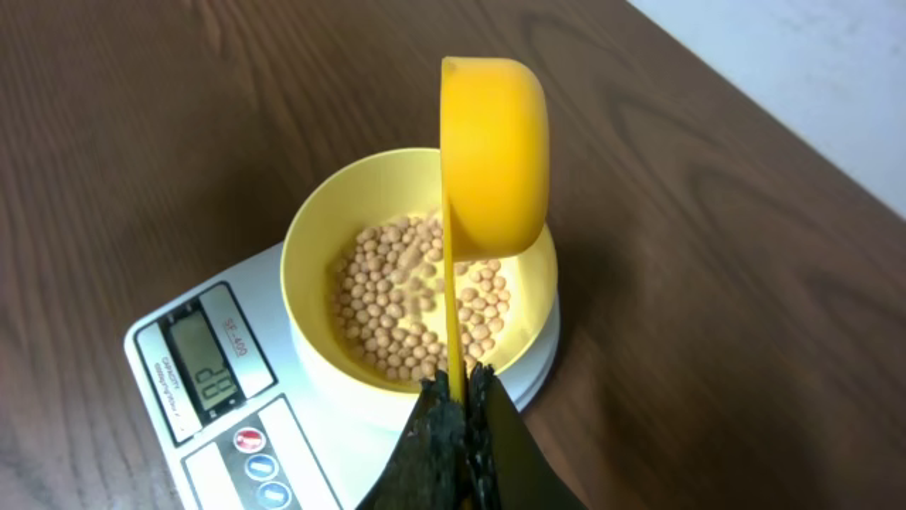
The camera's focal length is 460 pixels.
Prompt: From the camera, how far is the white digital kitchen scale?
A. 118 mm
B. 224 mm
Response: B. 224 mm

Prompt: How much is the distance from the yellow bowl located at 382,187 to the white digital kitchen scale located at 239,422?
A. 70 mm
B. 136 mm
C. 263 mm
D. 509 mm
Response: B. 136 mm

